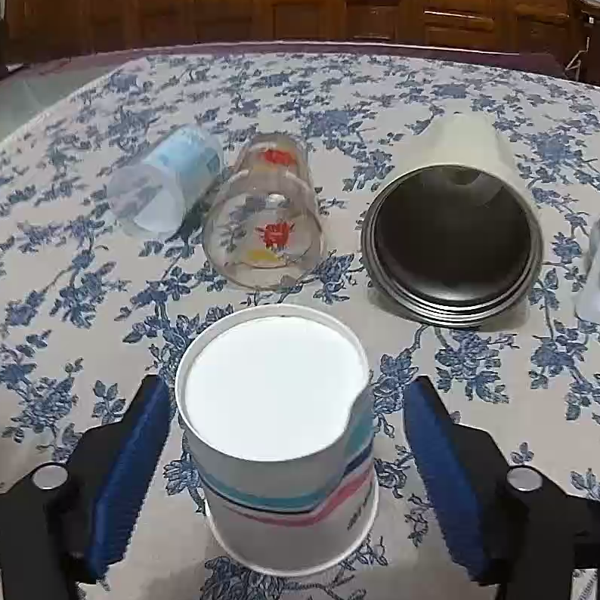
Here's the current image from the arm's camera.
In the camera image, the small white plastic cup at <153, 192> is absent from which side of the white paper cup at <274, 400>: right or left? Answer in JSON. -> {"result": "right"}
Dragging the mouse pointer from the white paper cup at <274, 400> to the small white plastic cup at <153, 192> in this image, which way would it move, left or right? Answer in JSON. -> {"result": "left"}
